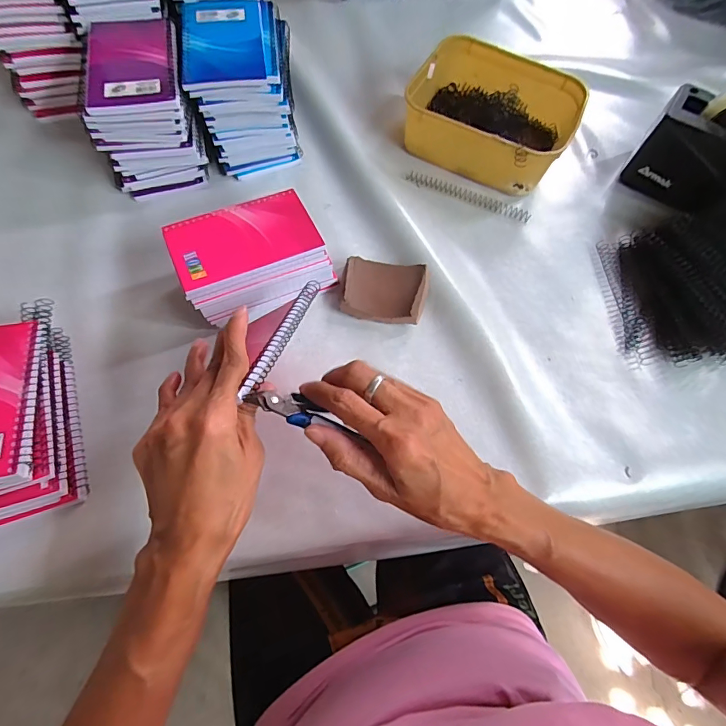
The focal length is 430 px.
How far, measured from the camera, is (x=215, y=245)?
15.26 inches

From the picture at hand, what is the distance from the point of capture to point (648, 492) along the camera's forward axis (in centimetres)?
39.0

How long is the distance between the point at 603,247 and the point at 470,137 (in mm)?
201

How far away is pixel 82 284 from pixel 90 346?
0.078 m

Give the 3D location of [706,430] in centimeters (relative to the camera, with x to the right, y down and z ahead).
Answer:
(33.5, 6.6, 41.7)

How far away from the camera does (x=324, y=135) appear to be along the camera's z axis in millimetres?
543

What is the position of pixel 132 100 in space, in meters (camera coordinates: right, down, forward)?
(-0.219, -0.249, 0.406)

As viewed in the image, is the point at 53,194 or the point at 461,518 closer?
the point at 461,518

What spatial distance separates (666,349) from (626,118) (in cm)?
40.7

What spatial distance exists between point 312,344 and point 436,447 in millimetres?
215

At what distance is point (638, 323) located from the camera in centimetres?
45.3

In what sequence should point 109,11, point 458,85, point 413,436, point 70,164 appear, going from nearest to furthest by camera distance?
point 413,436
point 109,11
point 70,164
point 458,85

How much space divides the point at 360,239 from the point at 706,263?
14.66 inches

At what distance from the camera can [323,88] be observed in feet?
1.907

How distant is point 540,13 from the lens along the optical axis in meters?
1.038

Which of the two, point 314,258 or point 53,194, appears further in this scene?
point 53,194

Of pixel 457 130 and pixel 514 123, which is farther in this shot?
pixel 514 123

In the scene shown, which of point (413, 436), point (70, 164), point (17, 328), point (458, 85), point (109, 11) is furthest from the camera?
point (458, 85)

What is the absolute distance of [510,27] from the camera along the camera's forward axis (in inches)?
28.25

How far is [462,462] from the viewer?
26.2 centimetres

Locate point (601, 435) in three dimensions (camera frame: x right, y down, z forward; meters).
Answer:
(0.227, 0.069, 0.405)

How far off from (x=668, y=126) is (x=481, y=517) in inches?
20.00

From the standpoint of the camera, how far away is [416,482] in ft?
0.800
